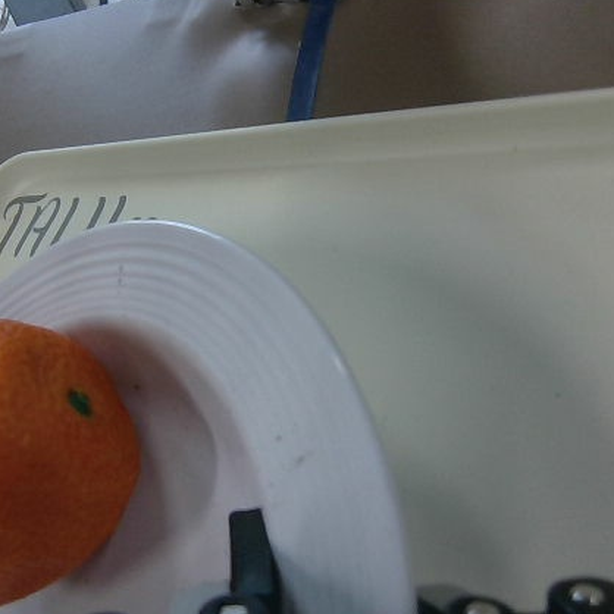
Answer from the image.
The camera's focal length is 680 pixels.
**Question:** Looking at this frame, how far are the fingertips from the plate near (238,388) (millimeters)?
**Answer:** 47 mm

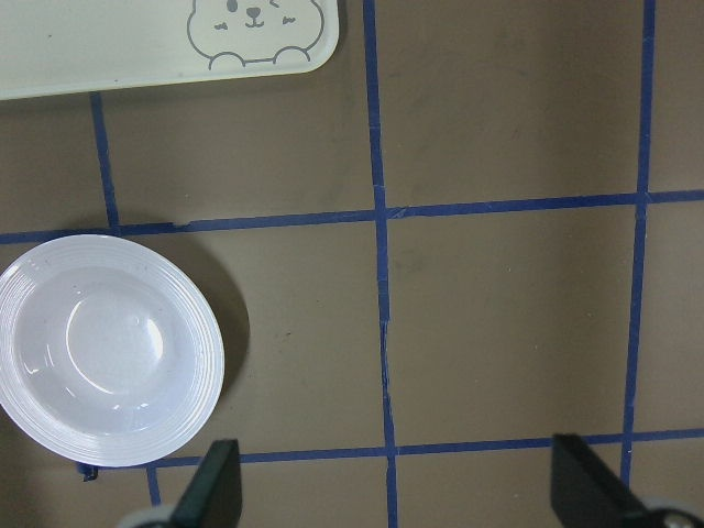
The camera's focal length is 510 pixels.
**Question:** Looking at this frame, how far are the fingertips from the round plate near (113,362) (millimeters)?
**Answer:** 410 mm

